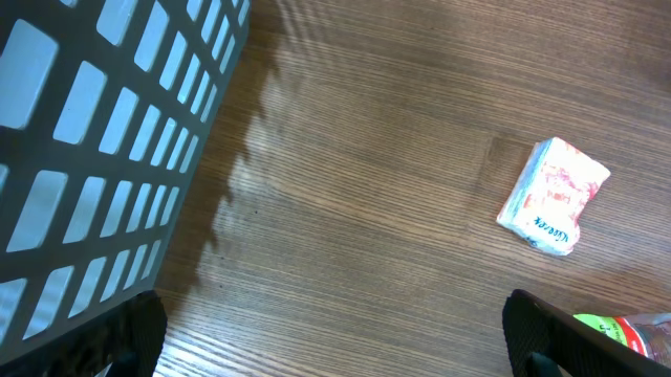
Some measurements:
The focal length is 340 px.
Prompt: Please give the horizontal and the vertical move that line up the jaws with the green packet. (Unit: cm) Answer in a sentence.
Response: For a straight-on approach to the green packet, shift the end effector 22.3 cm right and 12.8 cm down.

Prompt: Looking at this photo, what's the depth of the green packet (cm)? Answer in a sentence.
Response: The green packet appears at a camera distance of 24.5 cm.

